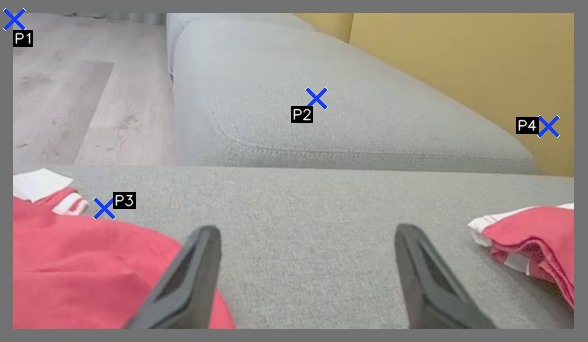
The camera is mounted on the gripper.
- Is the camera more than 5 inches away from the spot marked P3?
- Yes.
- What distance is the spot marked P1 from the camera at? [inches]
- The spot marked P1 sits about 112.5 inches away.
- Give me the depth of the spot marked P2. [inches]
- Somewhere near 27.8 inches.
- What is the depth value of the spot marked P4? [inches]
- It's roughly 30.1 inches from the lens.
